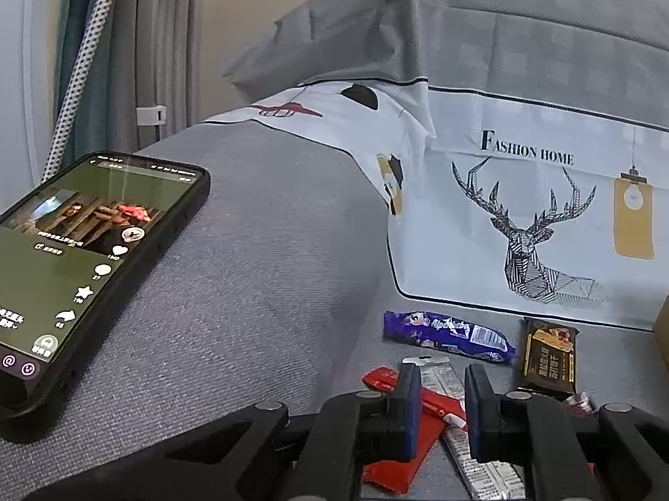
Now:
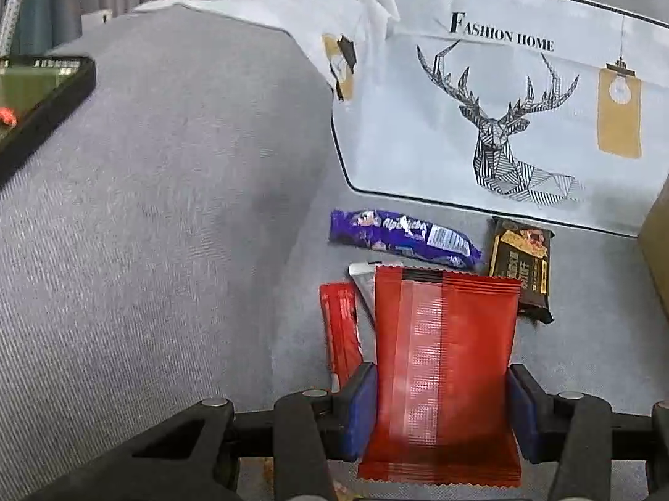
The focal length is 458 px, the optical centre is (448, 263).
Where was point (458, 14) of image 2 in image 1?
[488, 132]
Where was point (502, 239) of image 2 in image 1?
[533, 337]
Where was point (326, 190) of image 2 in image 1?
[381, 295]
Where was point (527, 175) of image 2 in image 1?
[553, 280]
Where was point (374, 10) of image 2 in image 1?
[414, 128]
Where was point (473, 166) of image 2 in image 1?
[505, 272]
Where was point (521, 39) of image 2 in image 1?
[544, 154]
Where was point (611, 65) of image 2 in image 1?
[625, 174]
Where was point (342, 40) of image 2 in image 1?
[392, 160]
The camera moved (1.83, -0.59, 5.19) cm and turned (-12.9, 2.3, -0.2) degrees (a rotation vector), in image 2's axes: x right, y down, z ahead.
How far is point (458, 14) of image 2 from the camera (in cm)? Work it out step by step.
Match in image 1: (488, 132)
Lens distortion: too large to triangulate
Depth by eye ≈ 47.9 cm
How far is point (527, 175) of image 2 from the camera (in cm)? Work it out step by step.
Match in image 1: (553, 280)
Lens distortion: small
Corrected for the turn = (553, 280) rotated by (12.9, -2.3, 0.2) degrees = (535, 176)
Disparity in x = 535 − 527 = 8 px, too small to triangulate
Depth by eye ≈ 46.5 cm
